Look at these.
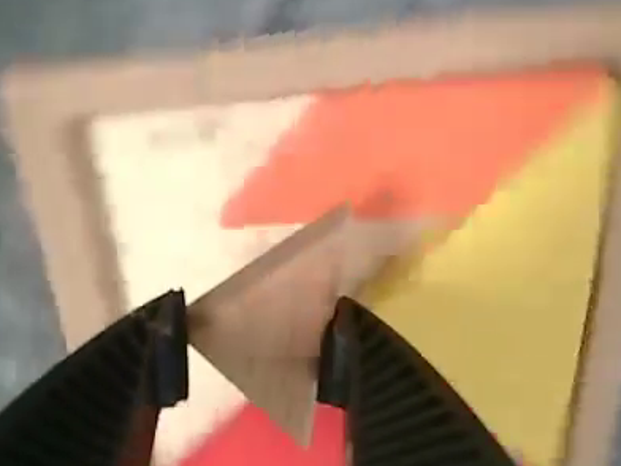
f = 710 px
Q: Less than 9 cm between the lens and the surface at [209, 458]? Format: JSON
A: {"value": false}
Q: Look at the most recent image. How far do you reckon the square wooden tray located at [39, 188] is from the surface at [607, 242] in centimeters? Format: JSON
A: {"value_cm": 11.2}
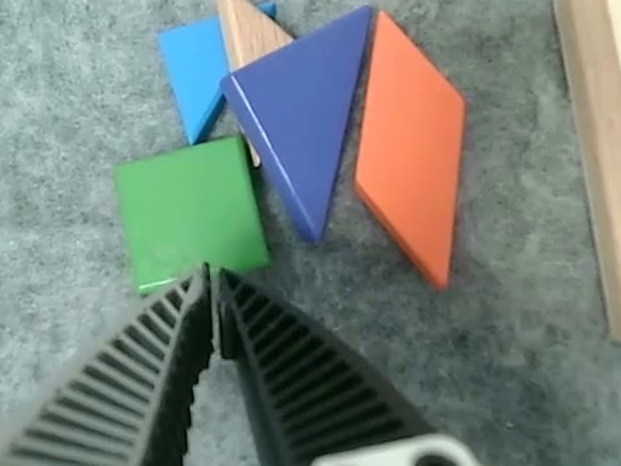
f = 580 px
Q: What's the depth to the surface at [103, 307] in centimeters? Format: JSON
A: {"value_cm": 15.1}
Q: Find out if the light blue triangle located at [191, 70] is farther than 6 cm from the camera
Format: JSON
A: {"value": true}
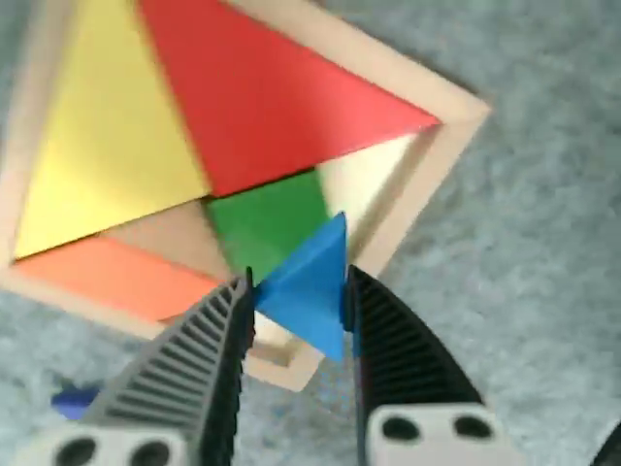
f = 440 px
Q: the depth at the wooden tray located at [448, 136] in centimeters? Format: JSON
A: {"value_cm": 12.6}
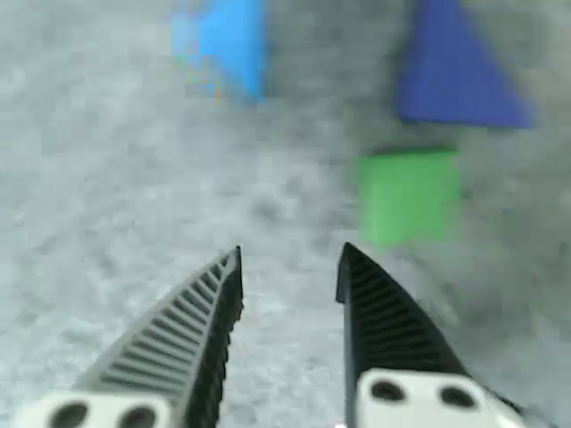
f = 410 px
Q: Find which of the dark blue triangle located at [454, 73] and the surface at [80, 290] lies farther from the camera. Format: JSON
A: {"value": "surface at [80, 290]"}
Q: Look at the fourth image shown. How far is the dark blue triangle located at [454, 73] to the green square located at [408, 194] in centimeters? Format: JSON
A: {"value_cm": 4.4}
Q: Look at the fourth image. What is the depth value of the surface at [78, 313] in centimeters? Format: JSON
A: {"value_cm": 18.8}
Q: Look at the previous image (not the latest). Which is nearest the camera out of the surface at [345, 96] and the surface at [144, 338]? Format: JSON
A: {"value": "surface at [345, 96]"}
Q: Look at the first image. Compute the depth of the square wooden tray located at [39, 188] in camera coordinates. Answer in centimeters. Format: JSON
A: {"value_cm": 13.2}
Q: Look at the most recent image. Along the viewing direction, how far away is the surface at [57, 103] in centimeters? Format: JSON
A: {"value_cm": 15.2}
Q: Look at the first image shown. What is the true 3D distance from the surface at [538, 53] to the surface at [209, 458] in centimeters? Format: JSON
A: {"value_cm": 11.3}
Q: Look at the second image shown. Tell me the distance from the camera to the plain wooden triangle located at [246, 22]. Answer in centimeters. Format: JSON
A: {"value_cm": 14.6}
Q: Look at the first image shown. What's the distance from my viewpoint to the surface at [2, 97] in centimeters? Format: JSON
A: {"value_cm": 12.3}
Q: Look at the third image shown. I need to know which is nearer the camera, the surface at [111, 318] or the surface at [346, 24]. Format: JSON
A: {"value": "surface at [346, 24]"}
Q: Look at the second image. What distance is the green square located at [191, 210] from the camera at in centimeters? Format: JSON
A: {"value_cm": 13.9}
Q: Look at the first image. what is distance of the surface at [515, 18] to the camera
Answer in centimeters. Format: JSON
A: {"value_cm": 12.7}
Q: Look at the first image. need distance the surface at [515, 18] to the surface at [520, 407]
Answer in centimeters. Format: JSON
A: {"value_cm": 8.7}
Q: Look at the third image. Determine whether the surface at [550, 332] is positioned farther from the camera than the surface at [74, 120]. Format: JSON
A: {"value": true}
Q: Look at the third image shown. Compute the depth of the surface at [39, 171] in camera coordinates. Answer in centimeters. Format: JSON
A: {"value_cm": 13.0}
